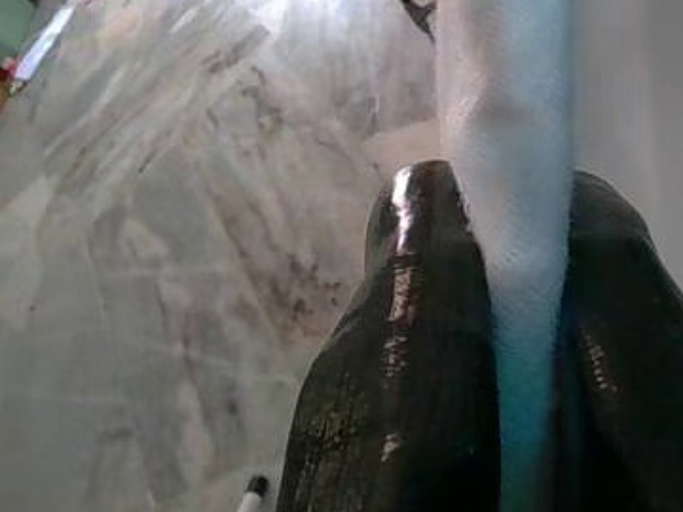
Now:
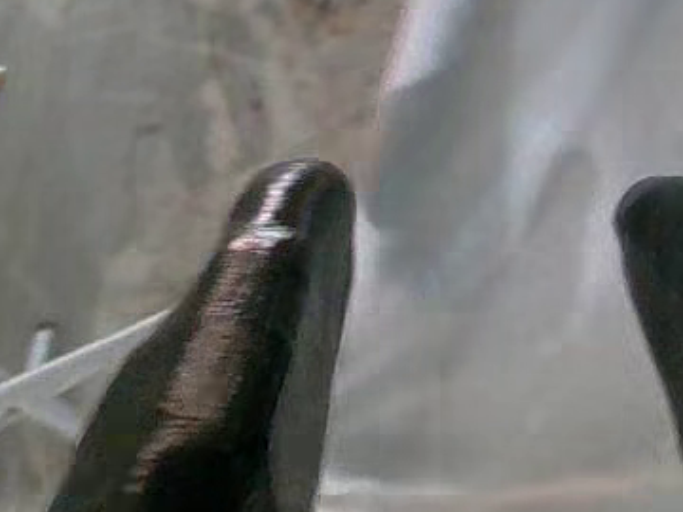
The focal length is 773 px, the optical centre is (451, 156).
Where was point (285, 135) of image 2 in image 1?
[261, 440]
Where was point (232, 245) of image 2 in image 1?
on the gripper
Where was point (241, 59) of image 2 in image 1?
[216, 361]
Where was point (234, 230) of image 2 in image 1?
on the gripper
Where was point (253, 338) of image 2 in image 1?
on the gripper
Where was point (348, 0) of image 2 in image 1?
[320, 303]
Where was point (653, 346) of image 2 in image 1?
on the gripper
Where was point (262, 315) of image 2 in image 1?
on the gripper
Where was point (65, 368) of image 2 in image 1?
out of view
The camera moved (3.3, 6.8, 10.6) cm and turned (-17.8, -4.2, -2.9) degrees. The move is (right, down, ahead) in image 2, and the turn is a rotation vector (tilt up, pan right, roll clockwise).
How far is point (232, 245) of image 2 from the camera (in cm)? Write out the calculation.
In image 1: it moves with the camera, so can't triangulate
Depth ≈ 7.3 cm
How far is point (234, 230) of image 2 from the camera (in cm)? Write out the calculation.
In image 1: it moves with the camera, so can't triangulate
Depth ≈ 7.8 cm
